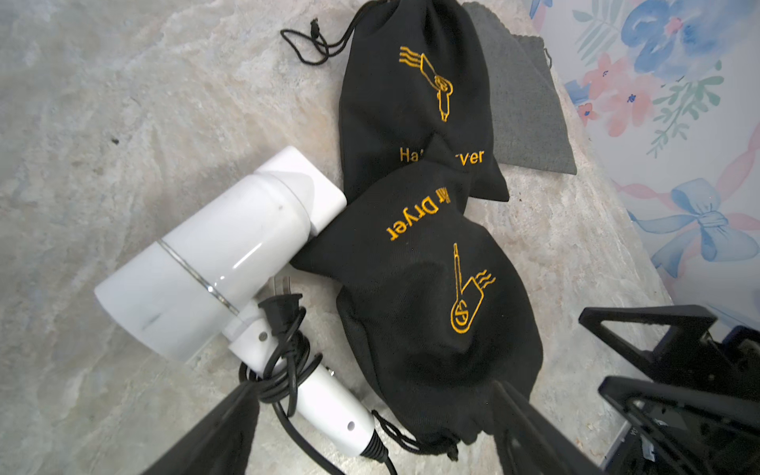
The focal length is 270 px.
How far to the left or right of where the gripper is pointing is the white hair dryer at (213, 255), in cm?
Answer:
Left: 9.7 centimetres.
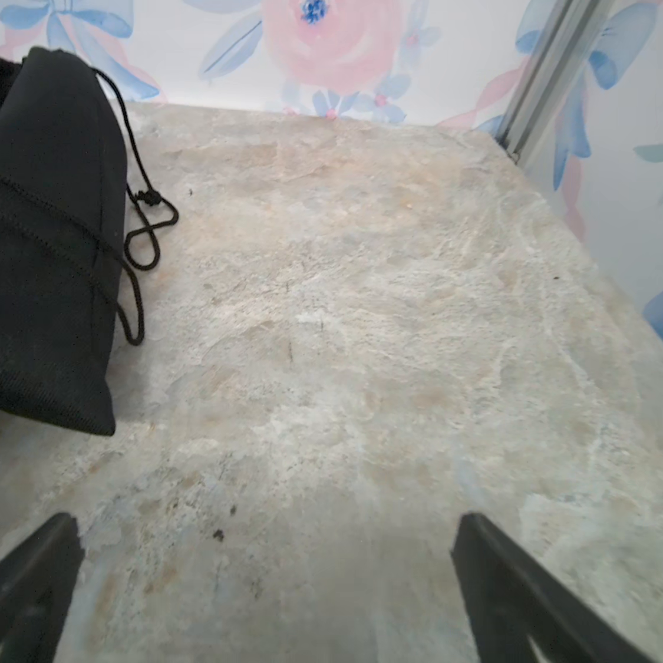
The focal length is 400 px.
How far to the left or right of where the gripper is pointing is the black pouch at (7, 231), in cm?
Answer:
Left: 11.0 centimetres.
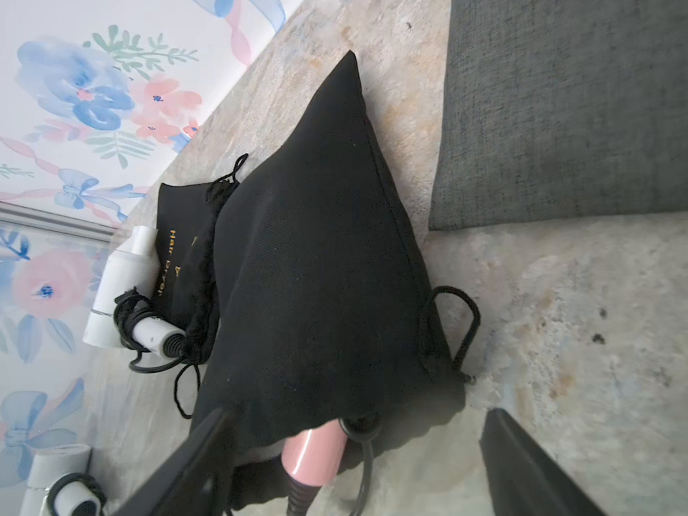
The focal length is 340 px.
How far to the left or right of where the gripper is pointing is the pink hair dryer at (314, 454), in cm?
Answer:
Left: 2.8 centimetres.
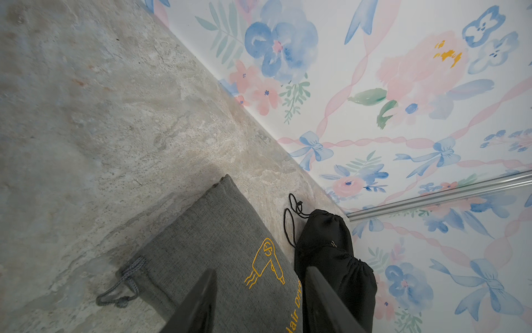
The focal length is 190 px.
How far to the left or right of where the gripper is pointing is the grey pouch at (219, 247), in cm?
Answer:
Left: 5.4 centimetres.
